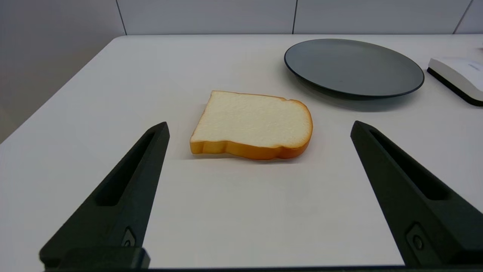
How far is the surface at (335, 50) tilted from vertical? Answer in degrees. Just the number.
77
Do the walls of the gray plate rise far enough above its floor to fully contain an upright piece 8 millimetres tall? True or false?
True.
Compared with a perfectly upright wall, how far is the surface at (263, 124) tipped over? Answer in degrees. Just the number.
89
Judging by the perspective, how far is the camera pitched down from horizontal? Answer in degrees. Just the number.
41
